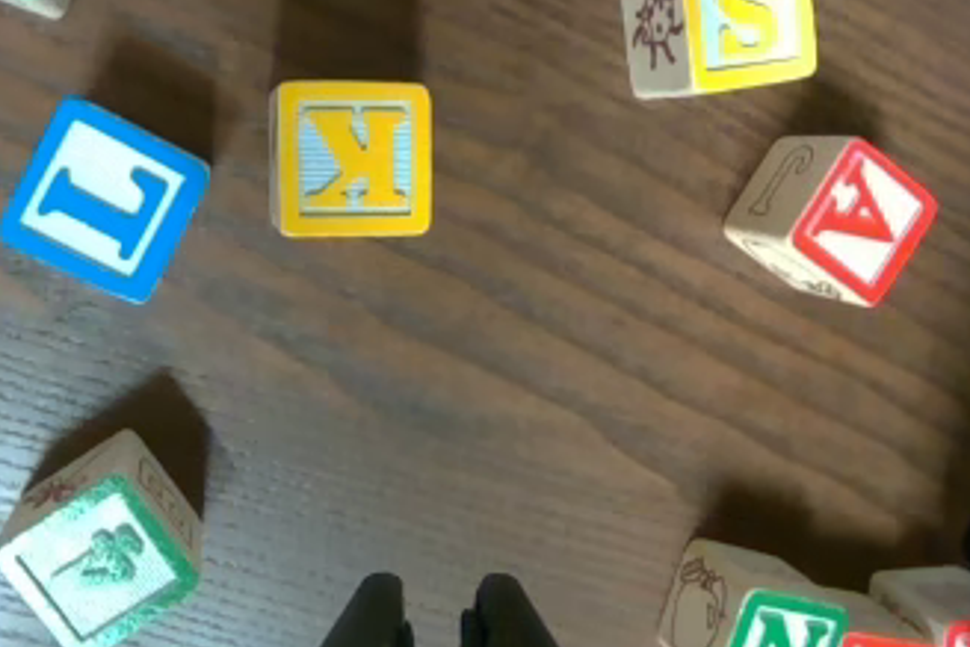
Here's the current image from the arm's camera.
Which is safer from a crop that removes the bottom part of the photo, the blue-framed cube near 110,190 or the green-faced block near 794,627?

The blue-framed cube.

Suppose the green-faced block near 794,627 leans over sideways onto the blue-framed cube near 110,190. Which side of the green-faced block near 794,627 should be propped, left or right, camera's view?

Left.

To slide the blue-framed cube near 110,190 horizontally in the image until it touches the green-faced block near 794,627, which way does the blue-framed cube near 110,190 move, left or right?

Right.

